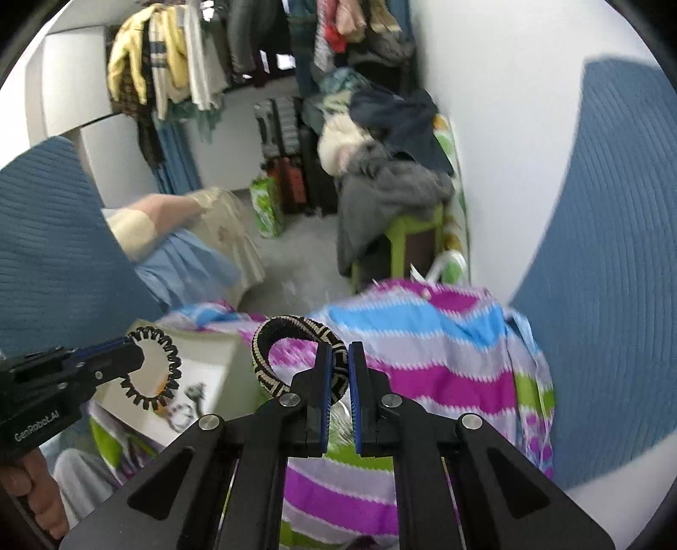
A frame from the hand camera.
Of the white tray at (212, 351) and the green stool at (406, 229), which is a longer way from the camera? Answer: green stool
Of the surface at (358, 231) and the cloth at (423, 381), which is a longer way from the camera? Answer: surface at (358, 231)
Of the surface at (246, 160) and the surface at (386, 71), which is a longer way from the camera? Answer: surface at (246, 160)
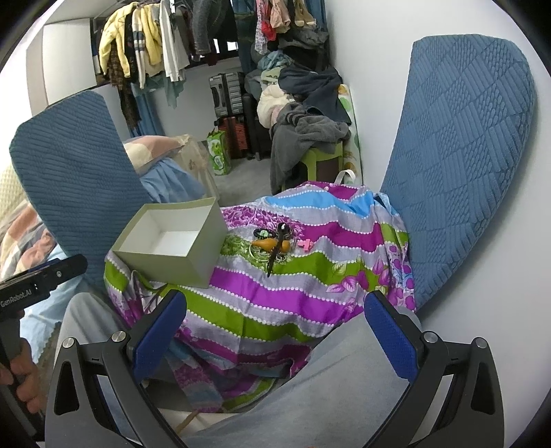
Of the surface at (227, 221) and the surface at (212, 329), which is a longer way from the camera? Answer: surface at (227, 221)
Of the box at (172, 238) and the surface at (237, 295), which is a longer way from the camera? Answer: box at (172, 238)
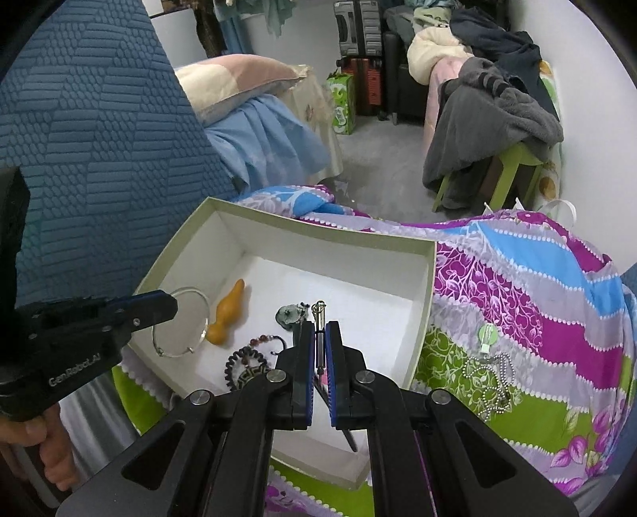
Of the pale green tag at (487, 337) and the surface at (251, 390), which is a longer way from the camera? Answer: pale green tag at (487, 337)
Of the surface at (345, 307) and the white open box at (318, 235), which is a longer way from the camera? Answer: surface at (345, 307)
